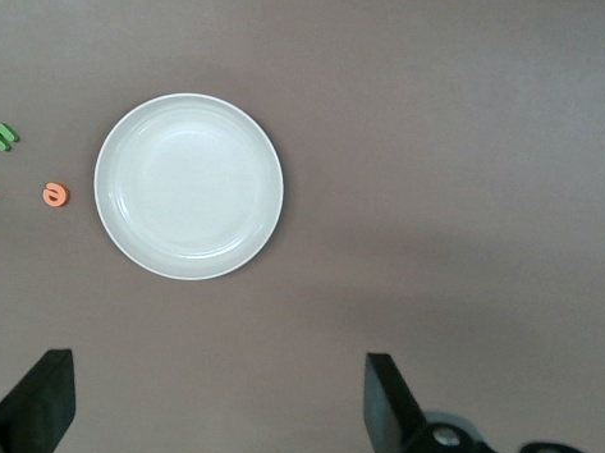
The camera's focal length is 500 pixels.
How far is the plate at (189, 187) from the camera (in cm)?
52.4
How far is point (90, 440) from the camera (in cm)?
59.8
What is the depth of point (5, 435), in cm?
11.1
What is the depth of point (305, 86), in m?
0.521
